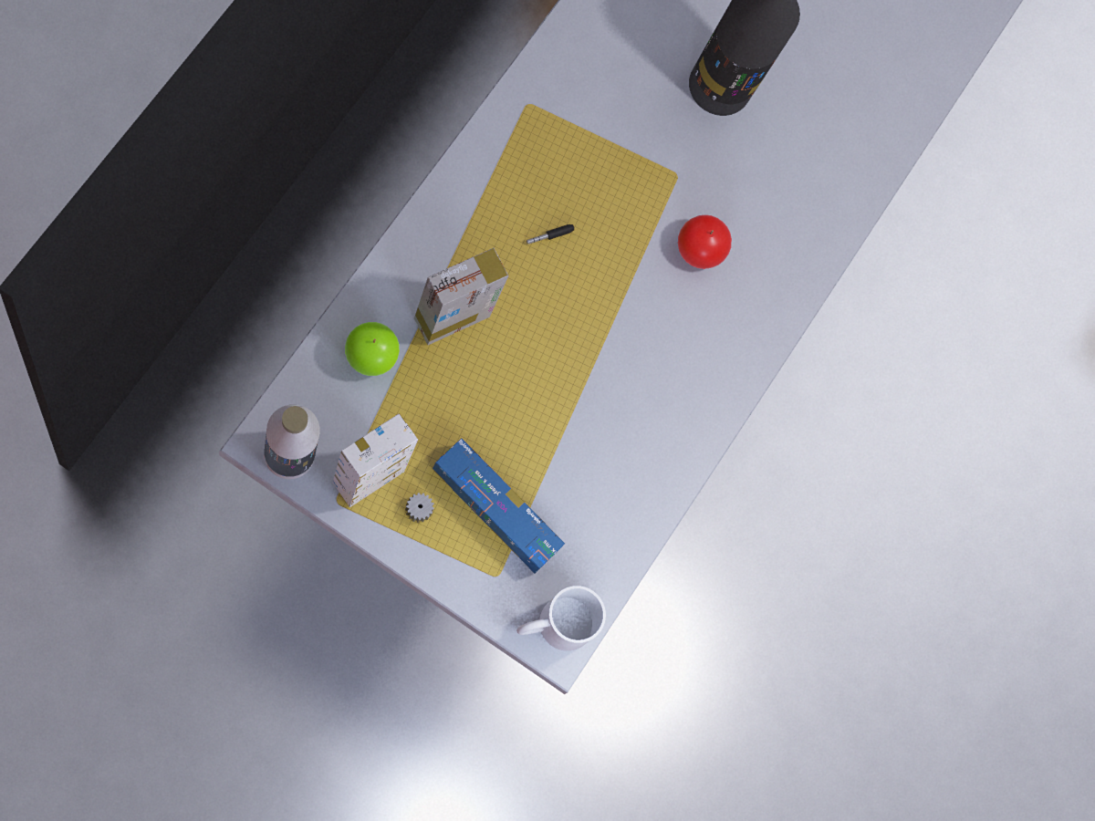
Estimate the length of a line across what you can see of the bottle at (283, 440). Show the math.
Actual span ≈ 6.1 cm
Endpoints: (265, 437), (317, 446)
Span in the image = √((317 - 265)² + (446 - 437)²) = 53 px
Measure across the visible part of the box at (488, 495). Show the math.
Actual span ≈ 18.5 cm
Endpoints: (446, 452), (550, 558)
Span in the image = √((550 - 446)² + (558 - 452)²) = 148 px
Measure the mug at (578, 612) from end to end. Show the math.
Actual span ≈ 8.4 cm
Endpoints: (546, 641), (598, 596)
Span in the image = √((598 - 546)² + (641 - 596)²) = 69 px
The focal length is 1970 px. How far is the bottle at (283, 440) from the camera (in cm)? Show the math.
Distance from the camera = focal length · actual span / span in the image = 1970 · 6.1 / 53 = 226.7 cm
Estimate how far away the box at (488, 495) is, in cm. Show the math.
Distance from the camera = focal length · actual span / span in the image = 1970 · 18.5 / 148 = 246.2 cm
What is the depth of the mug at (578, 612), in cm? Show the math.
Distance from the camera = focal length · actual span / span in the image = 1970 · 8.4 / 69 = 239.8 cm
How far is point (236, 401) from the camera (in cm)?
333.6
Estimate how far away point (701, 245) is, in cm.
254.8
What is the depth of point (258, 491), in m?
3.304
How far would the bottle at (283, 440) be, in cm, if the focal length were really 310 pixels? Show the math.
Distance from the camera = focal length · actual span / span in the image = 310 · 6.1 / 53 = 35.7 cm
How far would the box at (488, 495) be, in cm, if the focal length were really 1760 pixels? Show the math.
Distance from the camera = focal length · actual span / span in the image = 1760 · 18.5 / 148 = 220.0 cm
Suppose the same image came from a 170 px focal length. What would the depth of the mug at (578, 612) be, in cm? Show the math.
Distance from the camera = focal length · actual span / span in the image = 170 · 8.4 / 69 = 20.7 cm
